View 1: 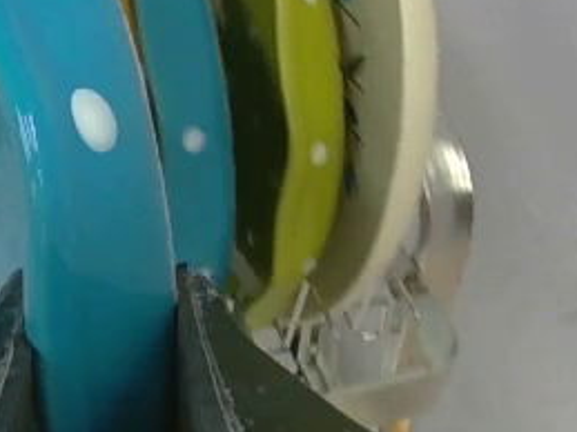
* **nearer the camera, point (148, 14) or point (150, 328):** Point (150, 328)
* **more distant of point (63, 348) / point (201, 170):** Point (201, 170)
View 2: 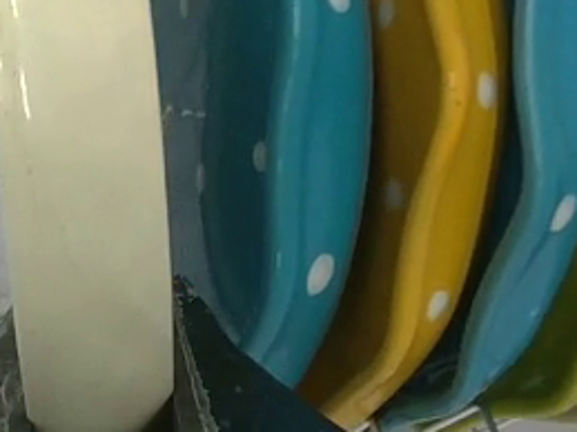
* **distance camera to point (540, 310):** 19.7 cm
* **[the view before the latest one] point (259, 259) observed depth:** 30.2 cm
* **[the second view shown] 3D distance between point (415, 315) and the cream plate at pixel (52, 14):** 11.7 cm
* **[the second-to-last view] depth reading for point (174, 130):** 26.0 cm
